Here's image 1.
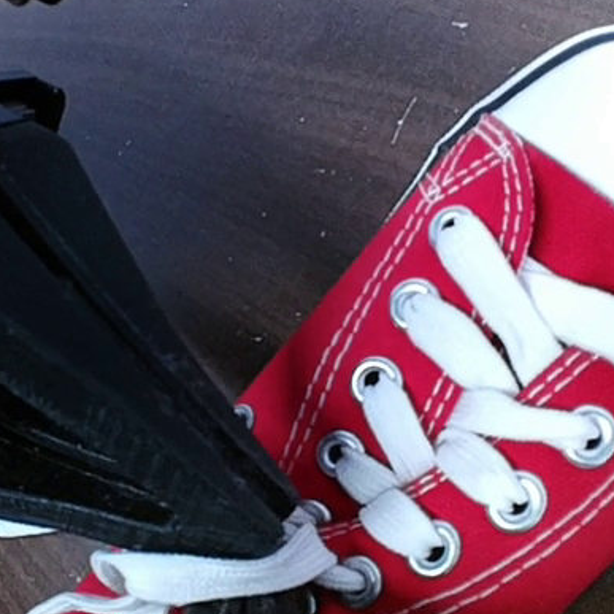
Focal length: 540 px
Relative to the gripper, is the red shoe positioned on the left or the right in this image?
Right.
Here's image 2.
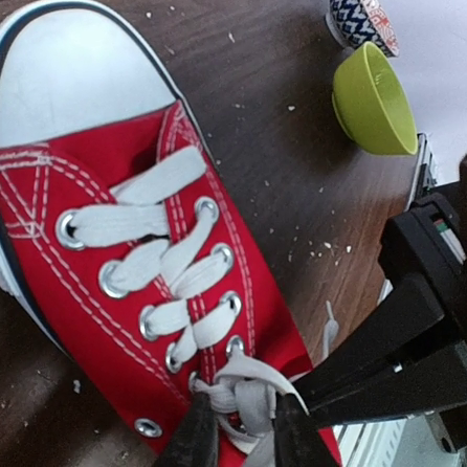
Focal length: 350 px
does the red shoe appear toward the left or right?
Left.
